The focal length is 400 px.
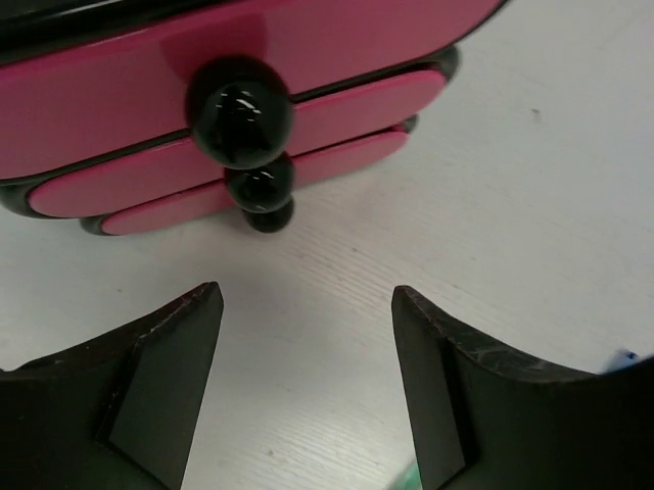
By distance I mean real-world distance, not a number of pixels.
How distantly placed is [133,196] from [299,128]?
0.081 meters

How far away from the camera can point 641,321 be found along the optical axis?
0.274 m

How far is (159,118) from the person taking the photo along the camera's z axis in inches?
4.90

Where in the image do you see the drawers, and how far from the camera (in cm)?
(306, 103), 15.0 cm

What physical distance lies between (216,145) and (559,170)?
0.263m

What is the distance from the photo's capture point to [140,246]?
0.255 metres

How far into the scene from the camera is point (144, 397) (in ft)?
0.287

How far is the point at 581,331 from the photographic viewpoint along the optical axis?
270 mm

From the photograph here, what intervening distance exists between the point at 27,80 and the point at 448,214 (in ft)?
0.782

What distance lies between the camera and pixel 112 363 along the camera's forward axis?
7.6 centimetres

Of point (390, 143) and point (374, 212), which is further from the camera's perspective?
point (374, 212)

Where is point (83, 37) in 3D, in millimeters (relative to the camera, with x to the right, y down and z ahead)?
(-51, -45, 85)

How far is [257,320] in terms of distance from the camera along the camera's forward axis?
256mm

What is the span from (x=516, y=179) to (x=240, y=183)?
0.206 metres

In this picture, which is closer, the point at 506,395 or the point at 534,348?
the point at 506,395

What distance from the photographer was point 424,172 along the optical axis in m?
0.274

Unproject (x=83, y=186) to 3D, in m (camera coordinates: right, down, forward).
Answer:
(-0.090, -0.024, 0.151)

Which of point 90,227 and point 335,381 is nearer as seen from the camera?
point 90,227
